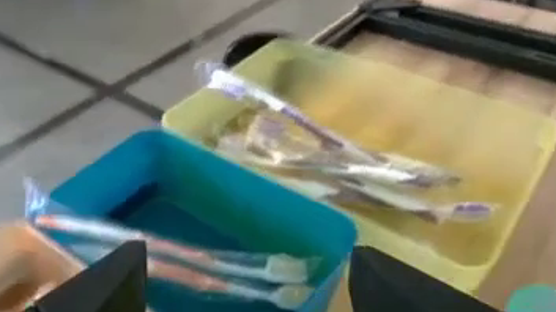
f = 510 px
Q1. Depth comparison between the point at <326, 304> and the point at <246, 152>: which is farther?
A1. the point at <246, 152>

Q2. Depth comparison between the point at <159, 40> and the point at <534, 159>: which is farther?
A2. the point at <159, 40>

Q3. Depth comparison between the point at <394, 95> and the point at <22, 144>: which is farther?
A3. the point at <22, 144>

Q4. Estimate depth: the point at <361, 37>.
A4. 26.8 inches

